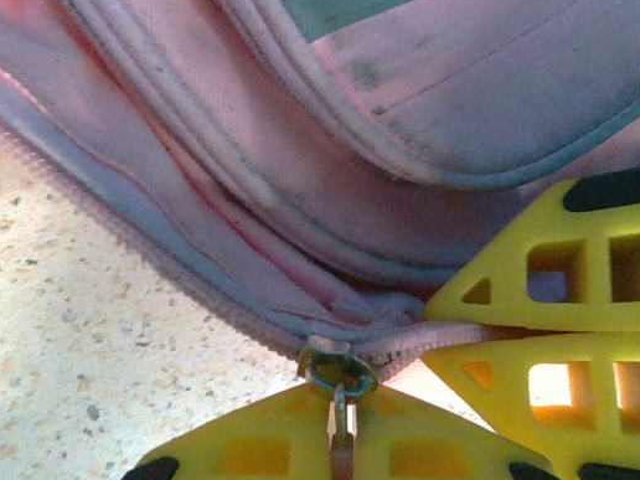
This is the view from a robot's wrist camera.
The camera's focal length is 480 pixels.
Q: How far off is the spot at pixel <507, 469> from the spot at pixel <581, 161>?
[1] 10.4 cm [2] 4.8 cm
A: [1] 10.4 cm
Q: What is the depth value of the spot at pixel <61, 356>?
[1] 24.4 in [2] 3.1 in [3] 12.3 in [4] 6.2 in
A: [4] 6.2 in
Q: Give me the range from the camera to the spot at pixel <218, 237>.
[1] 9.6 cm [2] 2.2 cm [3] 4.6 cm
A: [1] 9.6 cm
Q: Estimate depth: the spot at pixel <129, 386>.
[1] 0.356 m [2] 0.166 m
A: [2] 0.166 m
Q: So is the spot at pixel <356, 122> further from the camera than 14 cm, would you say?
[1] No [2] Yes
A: [1] No
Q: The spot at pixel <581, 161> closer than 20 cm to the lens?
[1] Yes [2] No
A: [1] Yes
